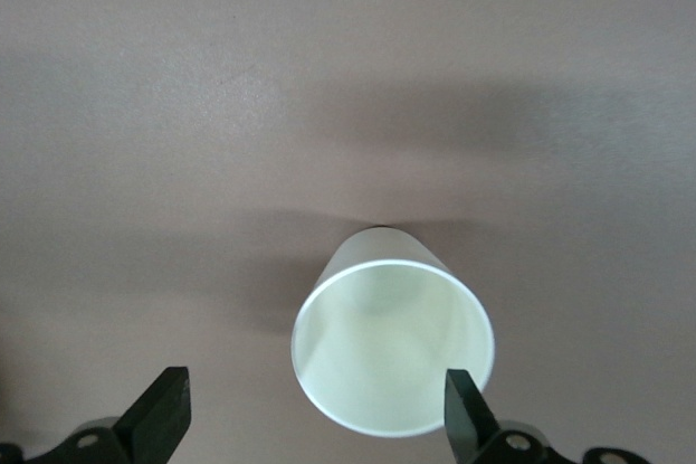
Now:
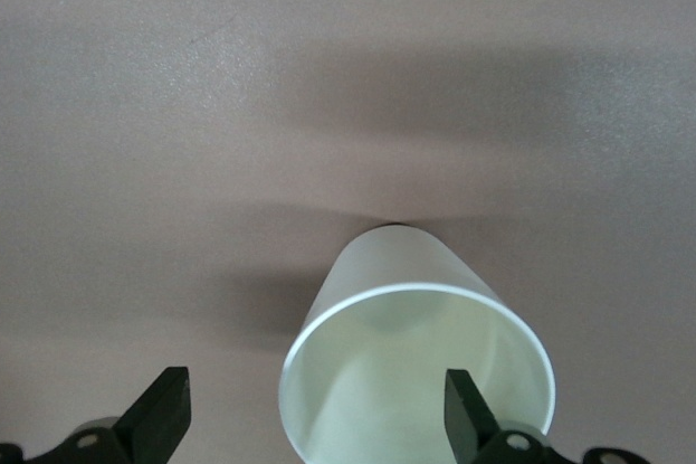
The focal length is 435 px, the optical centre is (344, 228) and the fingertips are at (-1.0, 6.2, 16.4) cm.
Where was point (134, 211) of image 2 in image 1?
[169, 216]
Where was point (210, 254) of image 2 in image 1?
[230, 252]
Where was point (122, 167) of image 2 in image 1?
[161, 180]
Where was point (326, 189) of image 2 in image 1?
[326, 198]
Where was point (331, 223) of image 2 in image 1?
[329, 225]
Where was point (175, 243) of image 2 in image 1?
[202, 242]
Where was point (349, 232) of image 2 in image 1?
[343, 233]
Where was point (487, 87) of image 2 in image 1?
[463, 115]
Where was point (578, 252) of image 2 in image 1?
[535, 250]
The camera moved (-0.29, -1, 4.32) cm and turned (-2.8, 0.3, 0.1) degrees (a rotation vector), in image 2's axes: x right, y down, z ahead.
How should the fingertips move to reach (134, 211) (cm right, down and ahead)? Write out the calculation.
In image 1: (169, 216)
Lens distortion: small
With the camera's turn undone = (169, 216) rotated by (2.8, -0.3, -0.1) degrees = (166, 195)
Parallax in x = 166 - 134 = 32 px
Pixels from centre = 166 - 344 = -178 px
Depth = (focal length * move right - pixels from centre * move ahead) / parallax = (435 * (-0.29) - (-178) * 4.32) / 32 = (-126.15 - (-768.96)) / 32 = 642.81 / 32 = 20.1 cm
Right of the camera = (x - centre x) * depth / focal length = (134 - 344) * 20.1 / 435 = -9.7 cm
Down from the camera = (y - centre y) * depth / focal length = (211 - 228) * 20.1 / 435 = -0.8 cm
From the fingertips = (right, down, depth) - fingertips = (-9.7, -0.8, 20.1) - (-1.0, 6.2, 16.4) = (-8.7, -7.0, 3.7) cm
Would closing now pinch that exact spot? no
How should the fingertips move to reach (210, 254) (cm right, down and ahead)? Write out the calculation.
In image 1: (230, 252)
Lens distortion: small
With the camera's turn undone = (230, 252) rotated by (2.8, -0.3, -0.1) degrees = (228, 231)
Parallax in y = 231 - 254 = -23 px
Pixels from centre = 231 - 228 = 3 px
Depth = (focal length * move down - pixels from centre * move ahead) / parallax = (435 * (-1) - 3 * 4.32) / (-23) = (-435 - 12.96) / (-23) = -447.96 / (-23) = 19.5 cm
Right of the camera = (x - centre x) * depth / focal length = (210 - 344) * 19.5 / 435 = -6.0 cm
Down from the camera = (y - centre y) * depth / focal length = (254 - 228) * 19.5 / 435 = 1.2 cm
From the fingertips = (right, down, depth) - fingertips = (-6.0, 1.2, 19.5) - (-1.0, 6.2, 16.4) = (-5.0, -5.0, 3.1) cm
Would closing now pinch that exact spot? no
